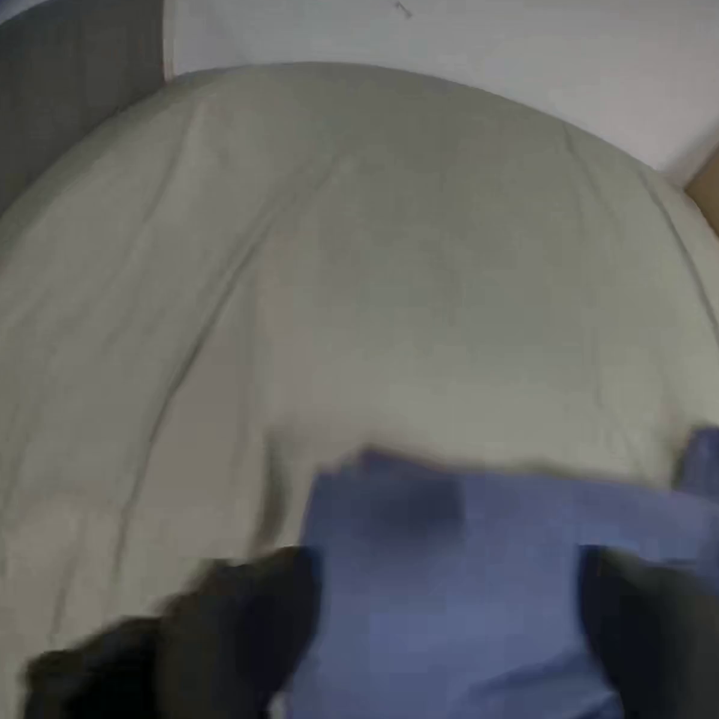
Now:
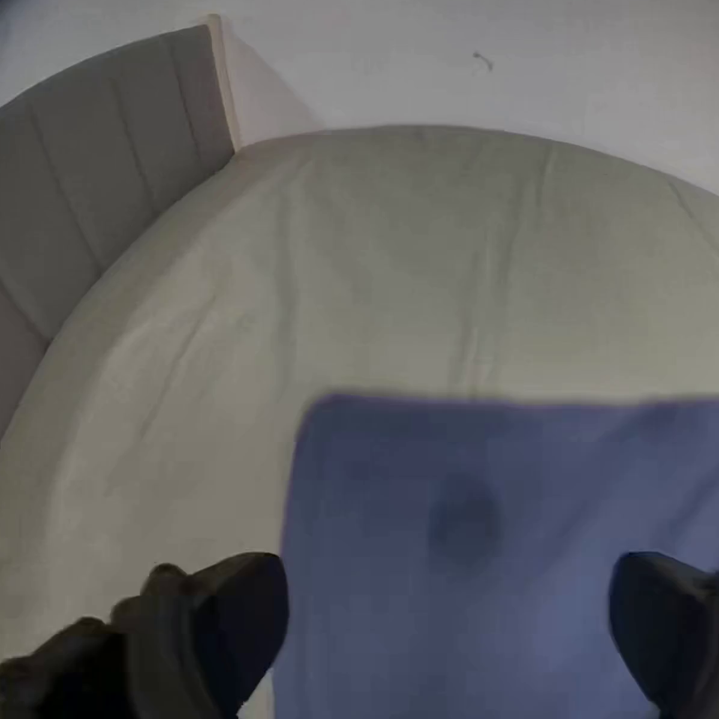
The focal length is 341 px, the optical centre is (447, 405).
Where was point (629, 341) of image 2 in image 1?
[434, 192]
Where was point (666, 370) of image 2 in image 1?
[465, 212]
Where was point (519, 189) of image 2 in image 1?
[390, 106]
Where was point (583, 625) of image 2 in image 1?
[322, 356]
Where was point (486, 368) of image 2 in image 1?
[297, 196]
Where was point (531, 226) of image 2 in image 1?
[383, 127]
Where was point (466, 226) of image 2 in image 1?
[327, 124]
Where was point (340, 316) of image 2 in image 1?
[206, 173]
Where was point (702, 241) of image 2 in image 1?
[565, 160]
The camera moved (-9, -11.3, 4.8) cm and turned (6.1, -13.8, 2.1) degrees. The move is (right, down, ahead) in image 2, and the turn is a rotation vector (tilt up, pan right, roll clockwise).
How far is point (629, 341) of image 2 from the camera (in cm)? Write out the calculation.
In image 1: (434, 192)
Lens distortion: too large to triangulate
Depth ≈ 23.3 cm
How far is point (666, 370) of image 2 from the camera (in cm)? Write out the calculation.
In image 1: (465, 212)
Lens distortion: too large to triangulate
Depth ≈ 22.2 cm
